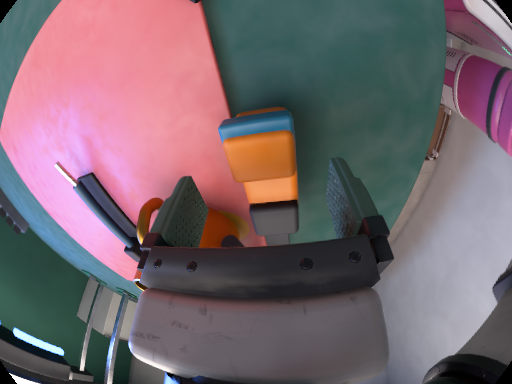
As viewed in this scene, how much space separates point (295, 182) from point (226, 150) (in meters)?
0.077

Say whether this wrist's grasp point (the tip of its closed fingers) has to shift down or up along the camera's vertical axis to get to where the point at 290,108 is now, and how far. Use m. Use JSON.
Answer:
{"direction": "up", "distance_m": 0.074}

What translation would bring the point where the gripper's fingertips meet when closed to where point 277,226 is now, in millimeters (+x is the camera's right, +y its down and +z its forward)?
(18, 38, 52)

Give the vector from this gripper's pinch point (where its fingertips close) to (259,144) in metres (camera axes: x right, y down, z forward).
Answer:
(-0.002, -0.024, -0.028)

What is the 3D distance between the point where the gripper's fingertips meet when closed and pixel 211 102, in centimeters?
9.1

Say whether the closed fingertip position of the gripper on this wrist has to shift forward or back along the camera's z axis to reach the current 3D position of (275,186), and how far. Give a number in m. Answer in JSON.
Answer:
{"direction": "forward", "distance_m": 0.031}

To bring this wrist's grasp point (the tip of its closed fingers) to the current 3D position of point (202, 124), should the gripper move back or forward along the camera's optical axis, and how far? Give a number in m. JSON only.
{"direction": "forward", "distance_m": 0.034}

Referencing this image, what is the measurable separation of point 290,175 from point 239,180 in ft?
0.110

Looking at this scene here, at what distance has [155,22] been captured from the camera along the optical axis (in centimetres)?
9.2

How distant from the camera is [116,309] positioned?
142.4 centimetres

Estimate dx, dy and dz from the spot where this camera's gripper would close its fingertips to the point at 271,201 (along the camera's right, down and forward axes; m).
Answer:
(0.011, 0.013, 0.043)

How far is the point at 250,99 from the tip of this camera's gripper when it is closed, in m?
0.084

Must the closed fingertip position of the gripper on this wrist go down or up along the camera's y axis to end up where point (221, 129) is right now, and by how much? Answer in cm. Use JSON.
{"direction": "up", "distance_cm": 3.2}

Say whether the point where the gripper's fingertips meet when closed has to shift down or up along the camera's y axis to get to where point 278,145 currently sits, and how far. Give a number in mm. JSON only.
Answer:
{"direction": "up", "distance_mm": 23}

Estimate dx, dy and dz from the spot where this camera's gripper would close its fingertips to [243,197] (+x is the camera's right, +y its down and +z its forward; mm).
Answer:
(-20, 10, 101)

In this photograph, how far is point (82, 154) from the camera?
187 mm

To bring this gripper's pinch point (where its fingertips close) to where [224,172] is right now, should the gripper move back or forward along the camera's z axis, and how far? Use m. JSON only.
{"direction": "forward", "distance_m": 0.074}

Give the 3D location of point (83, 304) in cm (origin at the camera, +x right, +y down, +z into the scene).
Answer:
(-227.4, 148.3, 133.1)

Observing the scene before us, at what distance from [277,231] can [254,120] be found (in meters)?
0.125

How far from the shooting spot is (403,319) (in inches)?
51.72
